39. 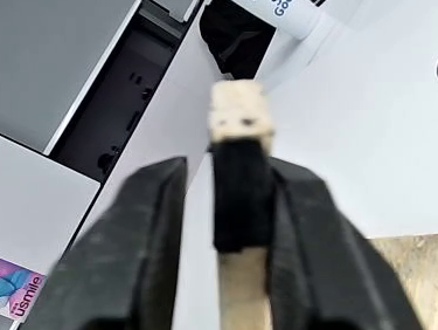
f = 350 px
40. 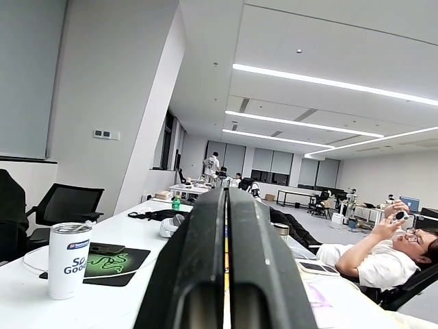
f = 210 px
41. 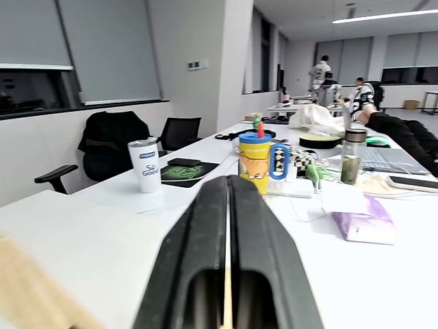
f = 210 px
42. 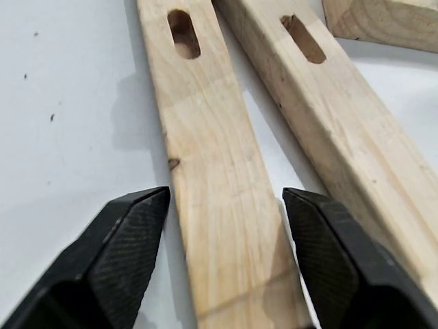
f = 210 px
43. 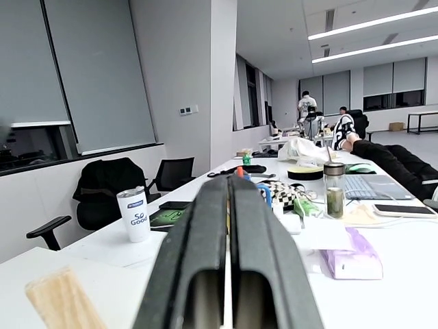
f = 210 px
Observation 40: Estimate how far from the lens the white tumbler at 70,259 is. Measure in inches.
About 19.3 inches.
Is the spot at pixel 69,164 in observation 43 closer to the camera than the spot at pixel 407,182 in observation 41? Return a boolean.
False
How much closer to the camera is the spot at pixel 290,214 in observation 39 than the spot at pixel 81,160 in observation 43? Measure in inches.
68.9 inches.
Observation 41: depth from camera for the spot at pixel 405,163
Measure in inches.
About 33.6 inches.
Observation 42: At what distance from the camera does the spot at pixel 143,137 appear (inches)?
About 4.4 inches.
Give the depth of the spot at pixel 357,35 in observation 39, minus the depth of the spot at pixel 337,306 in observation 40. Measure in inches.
-5.9 inches.
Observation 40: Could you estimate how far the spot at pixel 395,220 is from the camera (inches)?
About 43.1 inches.
